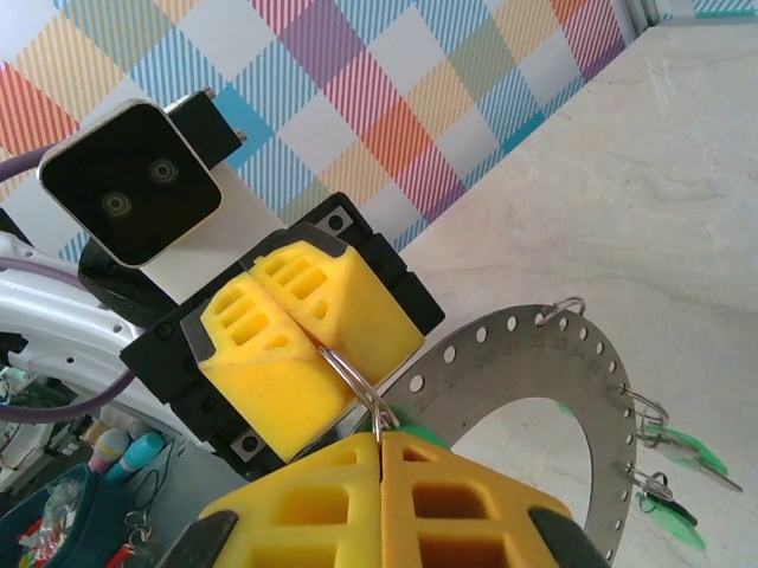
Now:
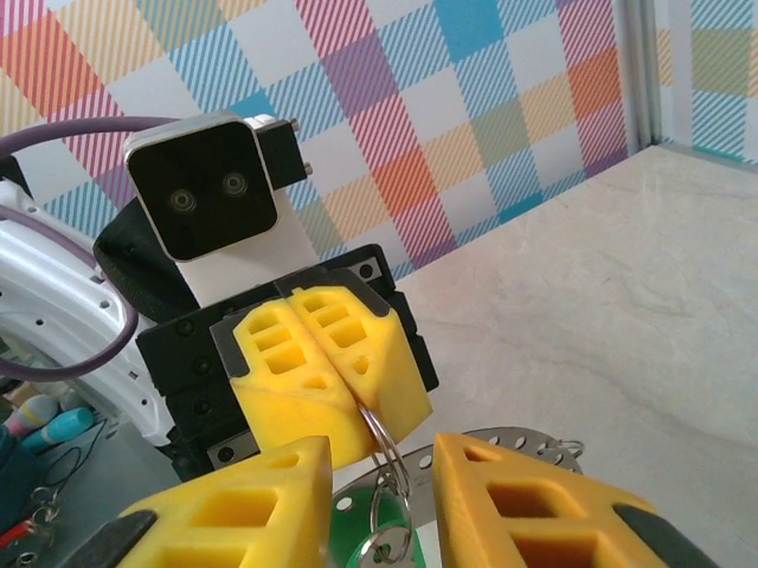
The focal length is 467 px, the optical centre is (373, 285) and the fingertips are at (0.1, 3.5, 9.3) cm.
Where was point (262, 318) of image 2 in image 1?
[226, 297]
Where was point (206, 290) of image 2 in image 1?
[179, 287]
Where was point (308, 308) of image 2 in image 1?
[269, 272]
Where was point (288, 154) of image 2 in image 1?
[213, 125]
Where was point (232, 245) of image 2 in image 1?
[185, 235]
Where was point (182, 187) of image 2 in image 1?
[111, 190]
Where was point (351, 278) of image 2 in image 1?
[309, 230]
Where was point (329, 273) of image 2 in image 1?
[289, 233]
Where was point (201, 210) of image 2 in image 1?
[138, 208]
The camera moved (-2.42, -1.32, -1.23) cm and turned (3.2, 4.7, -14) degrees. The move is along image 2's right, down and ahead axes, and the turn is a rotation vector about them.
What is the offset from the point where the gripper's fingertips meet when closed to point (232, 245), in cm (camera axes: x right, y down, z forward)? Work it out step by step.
Same point in image 1: (185, 235)
Lens distortion: small
Corrected for the turn = (185, 235) rotated by (-3.2, -4.7, 14) degrees = (156, 210)
Disparity in x = 156 - 232 = -76 px
Pixels from centre = 156 - 373 = -217 px
Depth = (focal length * move right - pixels from centre * move ahead) / disparity = (467 * (-2.42) - (-217) * (-1.23)) / (-76) = (-1130.14 - 266.91) / (-76) = -1397.05 / (-76) = 18.4 cm
Right of the camera = (x - centre x) * depth / focal length = (232 - 373) * 18.4 / 467 = -5.6 cm
Down from the camera = (y - centre y) * depth / focal length = (245 - 285) * 18.4 / 467 = -1.6 cm
From the fingertips = (right, down, depth) - fingertips = (-5.6, -1.6, 18.4) - (0.1, 3.5, 9.3) = (-5.7, -5.1, 9.1) cm
If I closed now, would that point be between the fingertips? no
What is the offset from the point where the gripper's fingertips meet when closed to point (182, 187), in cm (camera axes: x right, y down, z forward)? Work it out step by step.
Same point in image 1: (111, 190)
Lens distortion: small
Corrected for the turn = (111, 190) rotated by (-3.2, -4.7, 14) degrees = (92, 146)
Disparity in x = 92 - 182 = -90 px
Pixels from centre = 92 - 373 = -281 px
Depth = (focal length * move right - pixels from centre * move ahead) / disparity = (467 * (-2.42) - (-281) * (-1.23)) / (-90) = (-1130.14 - 345.63) / (-90) = -1475.77 / (-90) = 16.4 cm
Right of the camera = (x - centre x) * depth / focal length = (182 - 373) * 16.4 / 467 = -6.7 cm
Down from the camera = (y - centre y) * depth / focal length = (187 - 285) * 16.4 / 467 = -3.4 cm
From the fingertips = (right, down, depth) - fingertips = (-6.7, -3.4, 16.4) - (0.1, 3.5, 9.3) = (-6.8, -6.9, 7.1) cm
If I closed now, would that point be between the fingertips? no
